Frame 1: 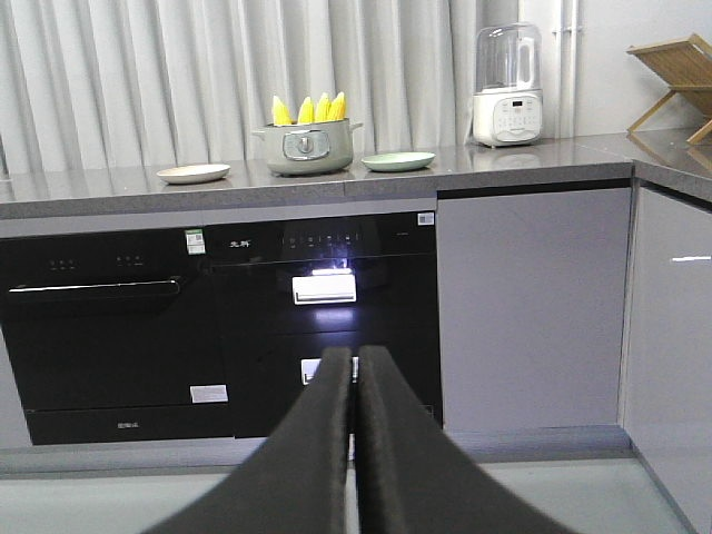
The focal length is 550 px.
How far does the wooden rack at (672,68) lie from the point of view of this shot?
About 1.62 metres

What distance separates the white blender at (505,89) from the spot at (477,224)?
About 0.58 metres

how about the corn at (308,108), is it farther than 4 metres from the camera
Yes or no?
No

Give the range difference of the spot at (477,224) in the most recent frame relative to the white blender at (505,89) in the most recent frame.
About -0.35 metres

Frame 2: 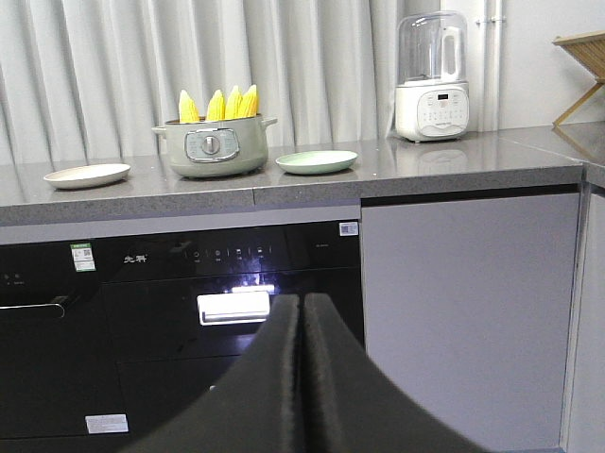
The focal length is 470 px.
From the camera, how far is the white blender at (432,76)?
About 1.41 metres

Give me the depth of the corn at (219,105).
About 1.30 metres

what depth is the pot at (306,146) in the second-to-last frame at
About 1.40 metres

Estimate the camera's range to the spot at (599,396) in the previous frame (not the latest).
About 1.49 metres

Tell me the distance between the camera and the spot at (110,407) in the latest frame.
About 1.16 metres

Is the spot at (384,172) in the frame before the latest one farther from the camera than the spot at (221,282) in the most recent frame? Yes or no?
Yes

